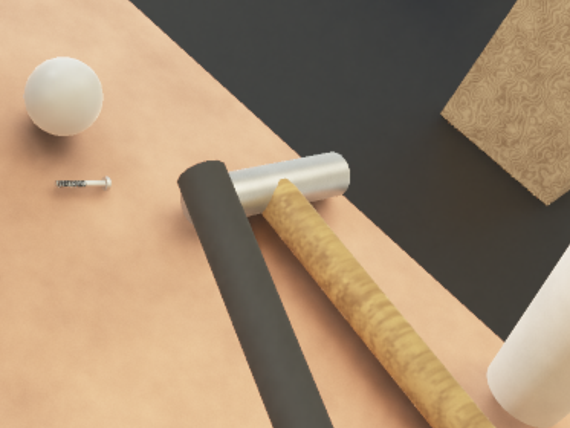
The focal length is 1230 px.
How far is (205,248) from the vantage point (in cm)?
49.7

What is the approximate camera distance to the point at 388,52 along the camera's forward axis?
2247 mm

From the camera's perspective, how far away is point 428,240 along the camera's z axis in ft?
6.17

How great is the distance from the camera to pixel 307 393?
46.5 centimetres

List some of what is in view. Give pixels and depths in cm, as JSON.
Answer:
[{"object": "ball", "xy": [63, 97], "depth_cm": 64.7}]

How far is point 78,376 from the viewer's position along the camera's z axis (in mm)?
562

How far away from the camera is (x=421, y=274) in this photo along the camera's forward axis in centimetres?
73.3

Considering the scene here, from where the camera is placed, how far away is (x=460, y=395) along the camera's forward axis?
0.63 m

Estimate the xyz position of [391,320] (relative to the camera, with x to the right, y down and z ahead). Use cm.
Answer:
(5.6, 5.6, 65.0)

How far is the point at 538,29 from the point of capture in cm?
200.9
